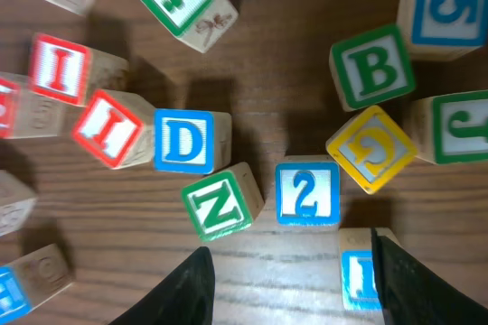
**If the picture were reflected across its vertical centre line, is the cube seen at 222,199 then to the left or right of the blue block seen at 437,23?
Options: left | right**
right

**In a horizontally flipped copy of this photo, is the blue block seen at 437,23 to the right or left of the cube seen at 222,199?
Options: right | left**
left

